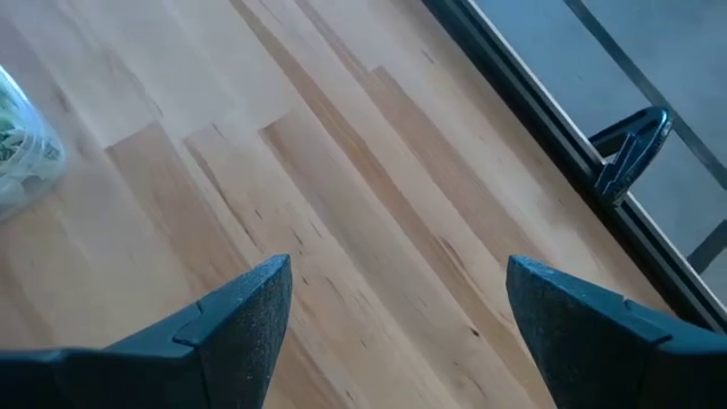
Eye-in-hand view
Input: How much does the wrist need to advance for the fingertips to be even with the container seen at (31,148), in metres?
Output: 0.101
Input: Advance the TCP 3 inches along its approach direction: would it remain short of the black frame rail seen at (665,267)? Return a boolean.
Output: true
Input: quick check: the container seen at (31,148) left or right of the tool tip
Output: left
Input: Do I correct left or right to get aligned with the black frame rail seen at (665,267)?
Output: right
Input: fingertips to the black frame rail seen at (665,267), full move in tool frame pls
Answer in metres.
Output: right by 0.218 / down by 0.089 / forward by 0.154
